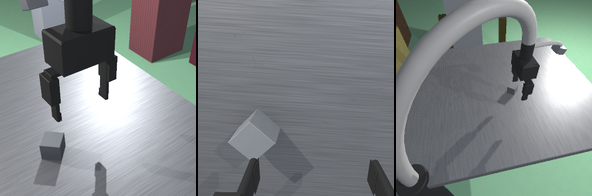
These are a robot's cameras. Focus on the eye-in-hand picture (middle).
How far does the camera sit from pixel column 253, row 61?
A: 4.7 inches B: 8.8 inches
B
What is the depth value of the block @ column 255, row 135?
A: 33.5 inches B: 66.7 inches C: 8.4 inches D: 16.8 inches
C
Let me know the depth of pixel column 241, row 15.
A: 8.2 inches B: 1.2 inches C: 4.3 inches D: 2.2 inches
A
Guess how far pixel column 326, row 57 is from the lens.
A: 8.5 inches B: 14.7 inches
A
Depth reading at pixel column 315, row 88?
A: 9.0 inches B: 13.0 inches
A
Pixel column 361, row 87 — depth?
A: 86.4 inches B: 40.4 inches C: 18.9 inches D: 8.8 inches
D
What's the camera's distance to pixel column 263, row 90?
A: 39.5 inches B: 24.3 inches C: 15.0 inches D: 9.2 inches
D
